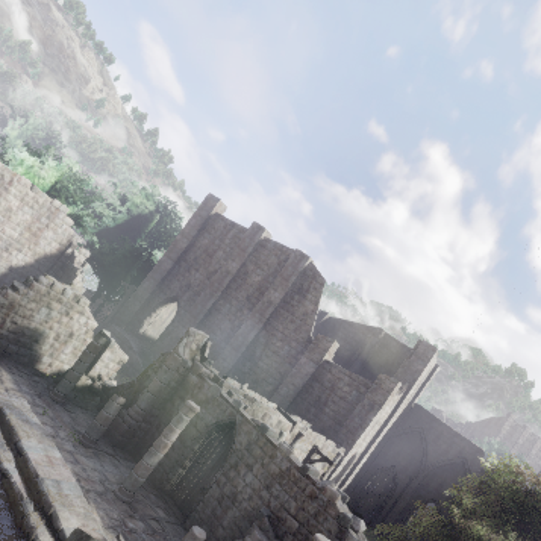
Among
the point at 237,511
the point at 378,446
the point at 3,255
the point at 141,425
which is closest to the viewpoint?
the point at 237,511

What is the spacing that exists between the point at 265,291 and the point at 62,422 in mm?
17679

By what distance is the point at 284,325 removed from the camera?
109 ft

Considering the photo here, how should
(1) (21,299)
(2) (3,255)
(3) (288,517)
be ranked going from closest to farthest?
(3) (288,517) < (1) (21,299) < (2) (3,255)

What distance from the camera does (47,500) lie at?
13.1 meters

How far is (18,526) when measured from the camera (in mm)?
12300

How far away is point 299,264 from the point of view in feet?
112

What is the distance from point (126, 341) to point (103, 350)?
31.1ft

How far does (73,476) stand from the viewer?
15.6 metres

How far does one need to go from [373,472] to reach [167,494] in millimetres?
22113

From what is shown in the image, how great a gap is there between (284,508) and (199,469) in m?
4.52

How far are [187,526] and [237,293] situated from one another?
20.0 meters

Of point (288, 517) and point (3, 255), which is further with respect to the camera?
point (3, 255)

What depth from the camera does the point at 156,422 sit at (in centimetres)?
2084

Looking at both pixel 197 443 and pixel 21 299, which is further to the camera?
pixel 21 299

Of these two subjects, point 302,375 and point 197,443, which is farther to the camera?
point 302,375

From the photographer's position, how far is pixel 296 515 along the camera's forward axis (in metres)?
15.1

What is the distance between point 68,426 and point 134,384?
381 cm

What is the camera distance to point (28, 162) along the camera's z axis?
102 ft

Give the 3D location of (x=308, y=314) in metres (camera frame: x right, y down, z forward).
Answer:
(2.68, 3.20, 32.91)

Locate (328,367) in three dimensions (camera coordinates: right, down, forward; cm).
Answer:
(382, 648, 3085)

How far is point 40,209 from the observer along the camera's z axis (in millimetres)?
31073

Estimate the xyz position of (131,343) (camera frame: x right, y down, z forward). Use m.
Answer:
(-9.47, 5.29, 34.24)
